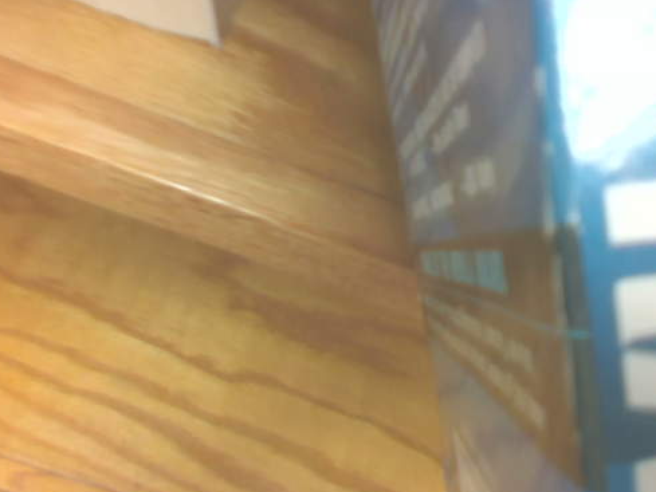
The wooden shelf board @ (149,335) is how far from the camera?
About 530 mm.
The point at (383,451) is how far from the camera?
About 527 mm.
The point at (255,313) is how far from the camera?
About 558 mm.
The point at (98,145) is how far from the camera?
About 189 mm.
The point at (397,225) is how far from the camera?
About 198 mm.
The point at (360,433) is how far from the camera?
About 530 mm.
